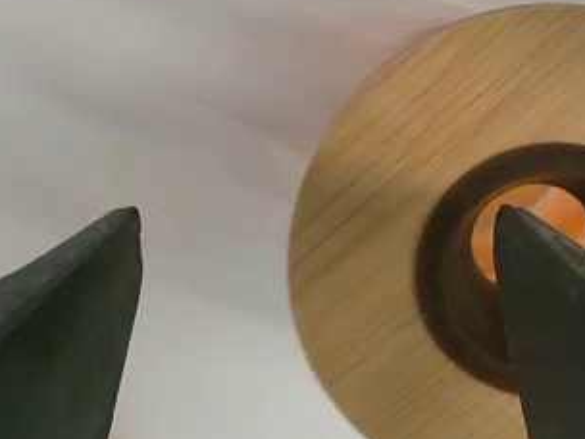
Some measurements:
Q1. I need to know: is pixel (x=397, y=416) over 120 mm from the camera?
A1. yes

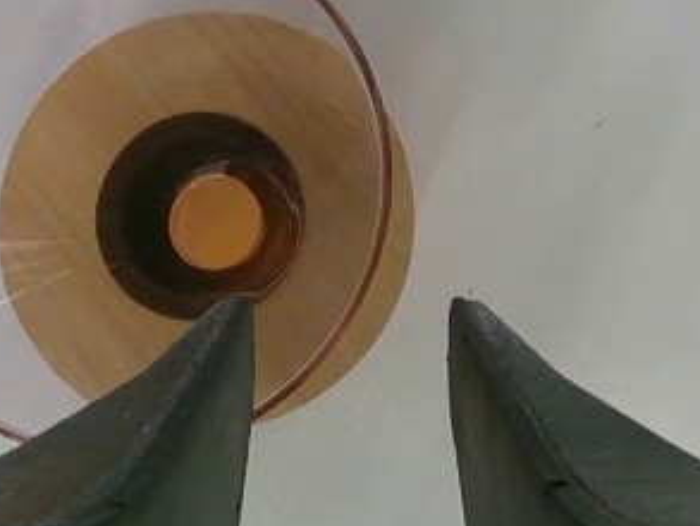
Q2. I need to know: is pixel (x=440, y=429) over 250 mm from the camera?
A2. yes

